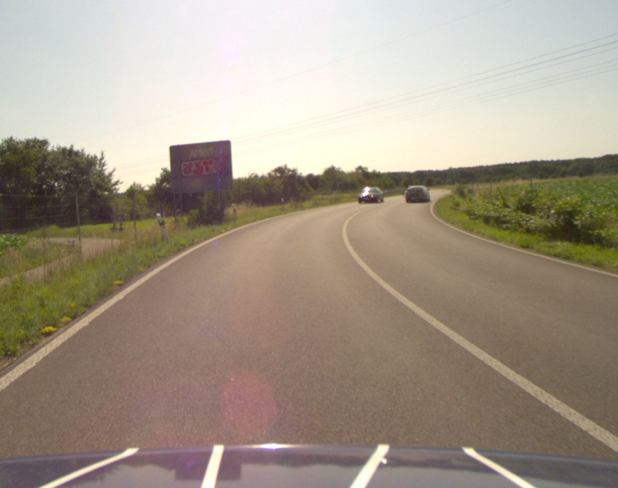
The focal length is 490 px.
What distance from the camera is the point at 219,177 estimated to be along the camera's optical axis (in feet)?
79.7

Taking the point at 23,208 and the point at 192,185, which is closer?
the point at 192,185

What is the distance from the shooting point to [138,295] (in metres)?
7.85

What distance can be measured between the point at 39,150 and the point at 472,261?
42.7m

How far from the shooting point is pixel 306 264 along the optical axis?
11.5 m

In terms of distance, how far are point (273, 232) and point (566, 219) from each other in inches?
373

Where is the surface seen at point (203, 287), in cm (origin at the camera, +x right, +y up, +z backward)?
(-195, -79, -862)

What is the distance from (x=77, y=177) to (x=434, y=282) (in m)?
43.6

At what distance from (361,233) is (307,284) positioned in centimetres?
978

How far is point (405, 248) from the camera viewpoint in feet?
47.5

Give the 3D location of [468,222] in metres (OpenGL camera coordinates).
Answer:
(6.46, 0.96, -22.18)

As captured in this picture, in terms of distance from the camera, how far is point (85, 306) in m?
6.63

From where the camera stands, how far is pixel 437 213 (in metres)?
30.1

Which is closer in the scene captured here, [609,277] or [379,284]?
[379,284]

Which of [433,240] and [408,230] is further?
[408,230]

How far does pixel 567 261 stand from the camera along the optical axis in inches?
482

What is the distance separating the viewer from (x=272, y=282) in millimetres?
9214

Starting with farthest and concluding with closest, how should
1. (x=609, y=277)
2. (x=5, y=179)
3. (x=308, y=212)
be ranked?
(x=5, y=179) → (x=308, y=212) → (x=609, y=277)

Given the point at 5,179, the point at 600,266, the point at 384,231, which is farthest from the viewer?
the point at 5,179

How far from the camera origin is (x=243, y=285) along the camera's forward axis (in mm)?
8897

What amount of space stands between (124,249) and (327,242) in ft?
20.8

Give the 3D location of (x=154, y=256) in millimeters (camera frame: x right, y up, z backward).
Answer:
(-4095, -326, -12322)

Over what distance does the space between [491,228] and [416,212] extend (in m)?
11.6
